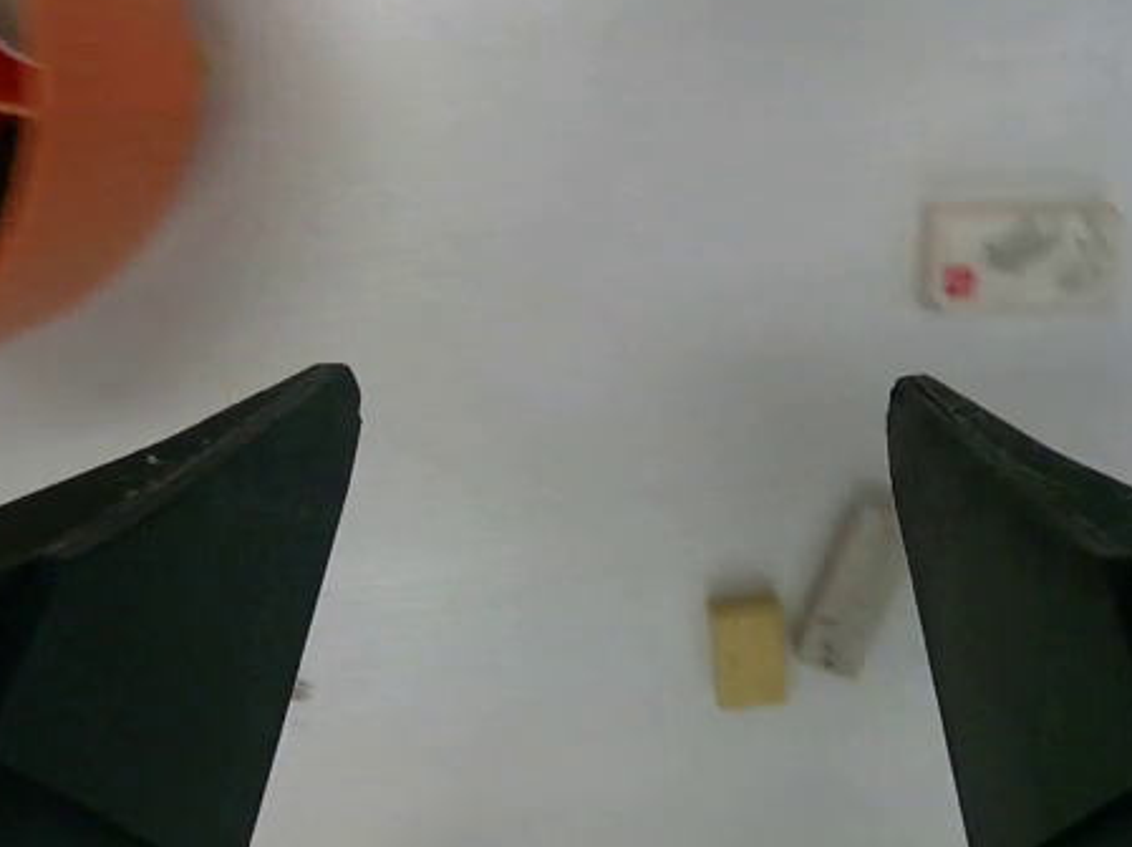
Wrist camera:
How far away does the yellow eraser at (750, 626) sit from the point where this was shot? Answer: About 11.7 inches from the camera.
How long is the yellow eraser at (750, 626) in actual size? Answer: Around 1.3 inches long.
Does the yellow eraser at (750, 626) measure wider than 0.4 inches across? Answer: yes
Along the viewing direction, how far away is the orange-red container? Answer: Roughly 8.7 inches.
